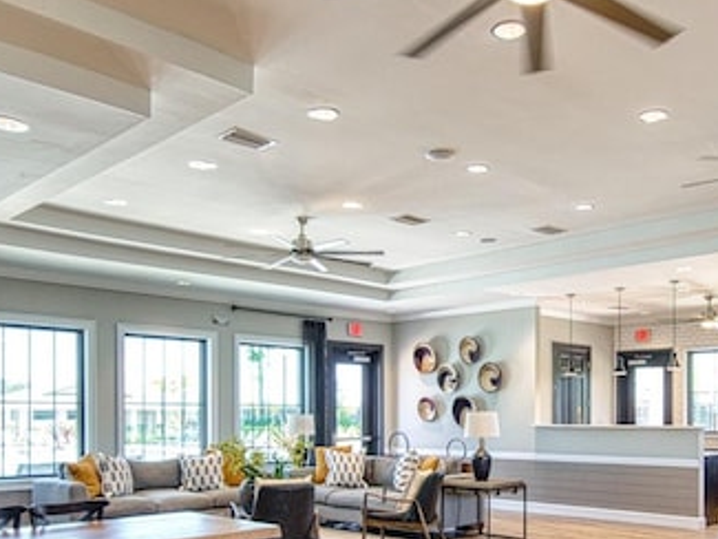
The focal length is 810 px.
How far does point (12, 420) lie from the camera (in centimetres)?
868

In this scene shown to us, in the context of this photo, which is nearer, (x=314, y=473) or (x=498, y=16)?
(x=498, y=16)

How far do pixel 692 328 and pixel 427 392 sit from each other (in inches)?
164

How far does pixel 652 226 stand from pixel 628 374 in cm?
572

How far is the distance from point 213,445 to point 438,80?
6507 mm

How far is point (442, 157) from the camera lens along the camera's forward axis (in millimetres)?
5679

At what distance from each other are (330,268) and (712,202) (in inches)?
184

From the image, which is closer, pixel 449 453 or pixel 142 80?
pixel 142 80

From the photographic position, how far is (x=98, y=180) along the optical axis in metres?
6.50

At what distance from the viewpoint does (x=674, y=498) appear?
870 centimetres

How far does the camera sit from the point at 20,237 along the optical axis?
7.75 m

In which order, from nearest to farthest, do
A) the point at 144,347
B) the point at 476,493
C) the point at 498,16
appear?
the point at 498,16 → the point at 476,493 → the point at 144,347

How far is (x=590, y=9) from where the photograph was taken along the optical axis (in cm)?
283

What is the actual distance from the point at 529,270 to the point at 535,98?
4632 mm

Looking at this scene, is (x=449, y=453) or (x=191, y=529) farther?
(x=449, y=453)

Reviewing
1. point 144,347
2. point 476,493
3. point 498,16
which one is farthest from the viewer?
point 144,347

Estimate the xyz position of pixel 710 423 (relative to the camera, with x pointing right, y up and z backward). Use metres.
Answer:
(5.27, -2.29, -11.60)

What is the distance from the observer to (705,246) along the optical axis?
724cm

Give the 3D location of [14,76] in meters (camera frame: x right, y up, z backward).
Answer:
(-1.46, 0.81, -3.70)

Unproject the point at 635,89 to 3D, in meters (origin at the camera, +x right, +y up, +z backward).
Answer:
(1.51, 0.98, -4.41)

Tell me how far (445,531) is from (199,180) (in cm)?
405

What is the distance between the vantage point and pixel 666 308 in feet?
37.7

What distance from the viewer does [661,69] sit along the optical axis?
4162 mm
